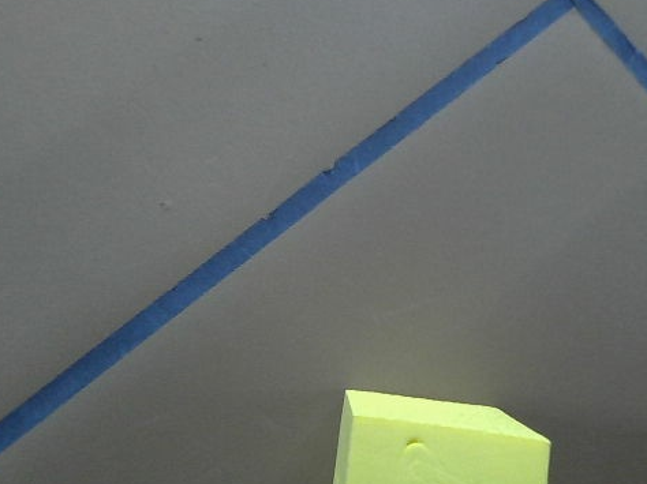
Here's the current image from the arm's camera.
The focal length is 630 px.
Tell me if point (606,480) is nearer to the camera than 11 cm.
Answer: nope
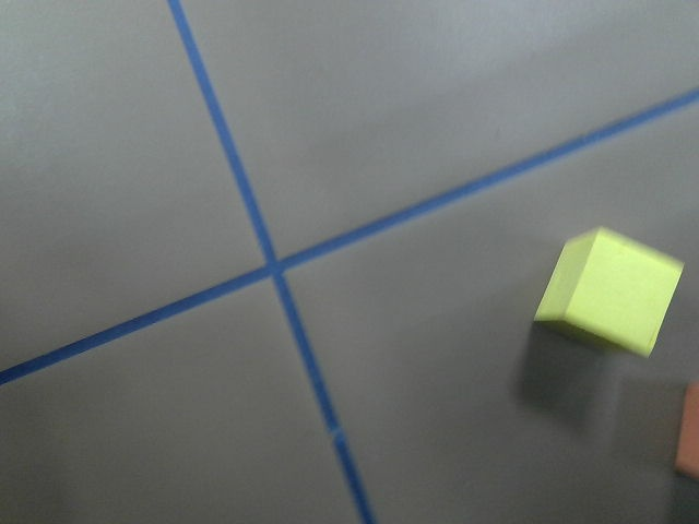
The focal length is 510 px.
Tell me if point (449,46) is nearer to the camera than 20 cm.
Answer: nope
